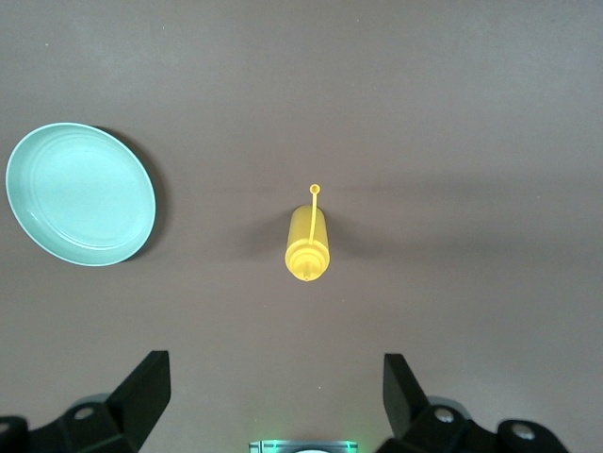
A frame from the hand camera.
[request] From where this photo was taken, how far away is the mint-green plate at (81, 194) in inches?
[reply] 19.9 inches
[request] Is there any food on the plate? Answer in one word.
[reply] No
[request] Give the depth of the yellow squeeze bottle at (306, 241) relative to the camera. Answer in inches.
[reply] 15.1 inches
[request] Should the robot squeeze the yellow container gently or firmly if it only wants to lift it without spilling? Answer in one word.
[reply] Gently
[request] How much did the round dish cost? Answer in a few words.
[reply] Can't tell from the photo
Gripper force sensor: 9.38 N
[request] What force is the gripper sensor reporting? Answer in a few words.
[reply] 9.38 N
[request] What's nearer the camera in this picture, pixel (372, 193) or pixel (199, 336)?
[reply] Pixel (372, 193)
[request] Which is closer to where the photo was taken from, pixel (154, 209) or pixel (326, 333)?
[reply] Pixel (154, 209)
